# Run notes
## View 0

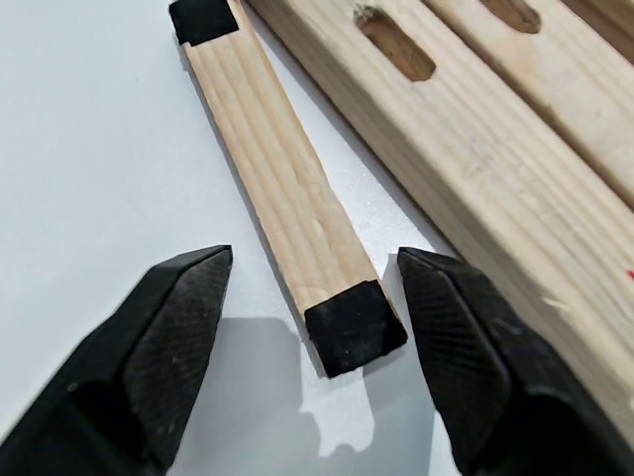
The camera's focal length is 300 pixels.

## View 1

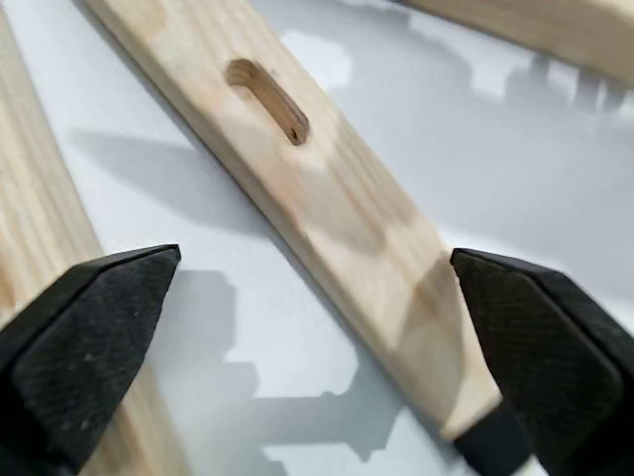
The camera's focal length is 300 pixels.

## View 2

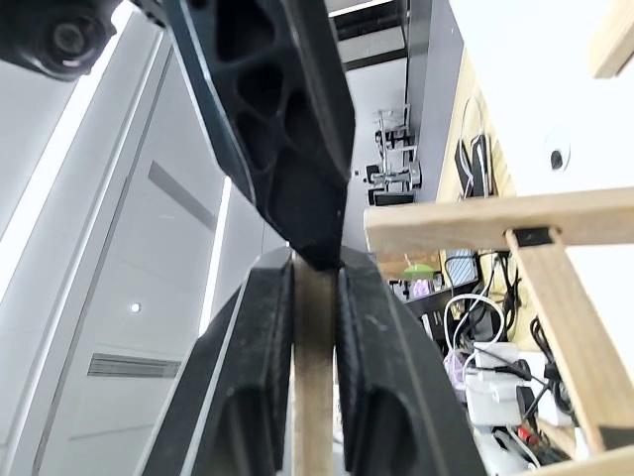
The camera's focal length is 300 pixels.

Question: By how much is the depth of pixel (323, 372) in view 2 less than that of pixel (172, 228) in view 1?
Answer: 0.024 m

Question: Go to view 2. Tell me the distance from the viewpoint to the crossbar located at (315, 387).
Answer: 0.084 m

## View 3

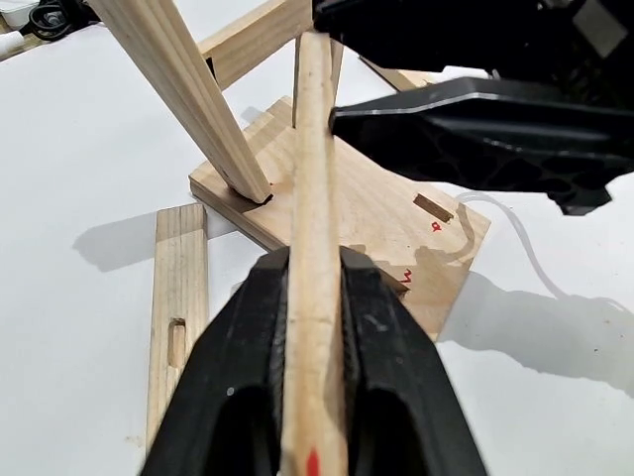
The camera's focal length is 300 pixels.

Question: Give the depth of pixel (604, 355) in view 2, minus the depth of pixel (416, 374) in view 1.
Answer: 0.040 m

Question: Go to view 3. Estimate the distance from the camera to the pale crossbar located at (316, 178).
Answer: 0.086 m

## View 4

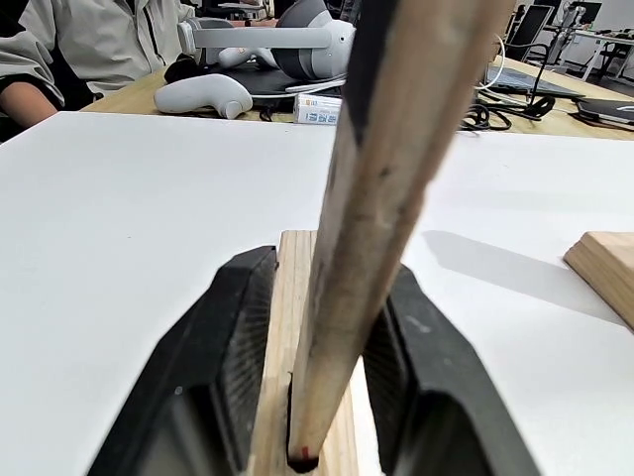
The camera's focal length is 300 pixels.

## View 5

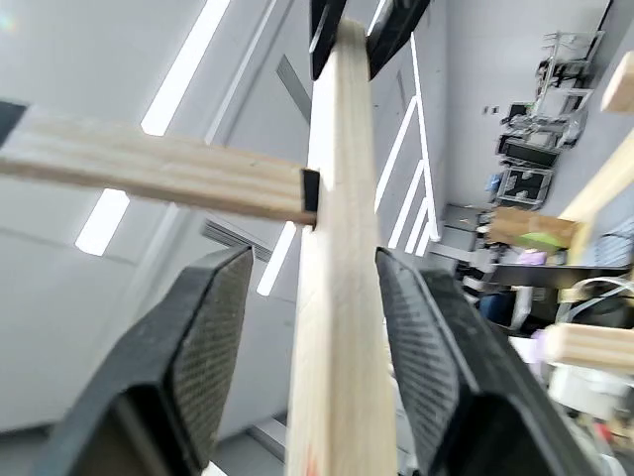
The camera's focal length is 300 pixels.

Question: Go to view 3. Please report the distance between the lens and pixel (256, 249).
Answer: 0.261 m

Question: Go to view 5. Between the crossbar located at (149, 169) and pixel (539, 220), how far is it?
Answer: 1.369 m

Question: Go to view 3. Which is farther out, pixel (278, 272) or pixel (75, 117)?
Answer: Pixel (75, 117)

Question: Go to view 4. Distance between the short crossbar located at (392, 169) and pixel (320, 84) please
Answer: 0.490 m

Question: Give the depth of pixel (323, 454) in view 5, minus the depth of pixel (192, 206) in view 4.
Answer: -0.167 m

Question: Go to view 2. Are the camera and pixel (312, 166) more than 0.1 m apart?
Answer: No

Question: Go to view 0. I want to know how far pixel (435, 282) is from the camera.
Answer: 0.072 m

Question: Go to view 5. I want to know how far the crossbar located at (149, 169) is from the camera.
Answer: 0.111 m

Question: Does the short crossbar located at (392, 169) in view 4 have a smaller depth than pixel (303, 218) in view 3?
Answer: Yes

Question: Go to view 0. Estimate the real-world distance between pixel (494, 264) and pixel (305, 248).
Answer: 0.059 m

